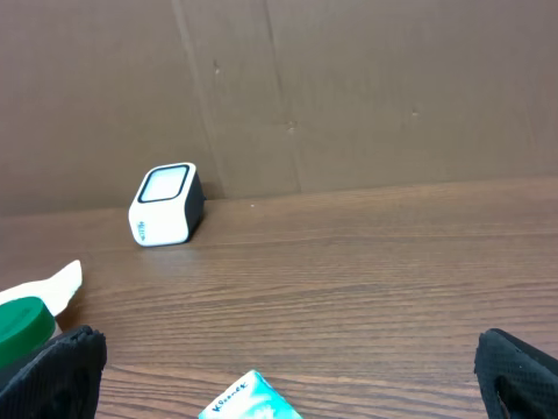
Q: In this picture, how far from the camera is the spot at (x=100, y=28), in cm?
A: 62.7
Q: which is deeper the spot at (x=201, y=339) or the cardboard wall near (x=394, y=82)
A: cardboard wall near (x=394, y=82)
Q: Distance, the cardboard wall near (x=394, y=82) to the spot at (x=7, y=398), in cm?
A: 56.4
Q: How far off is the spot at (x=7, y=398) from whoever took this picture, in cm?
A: 6.8
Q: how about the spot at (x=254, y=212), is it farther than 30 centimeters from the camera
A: Yes.
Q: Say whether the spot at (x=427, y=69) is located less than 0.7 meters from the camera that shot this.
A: Yes.
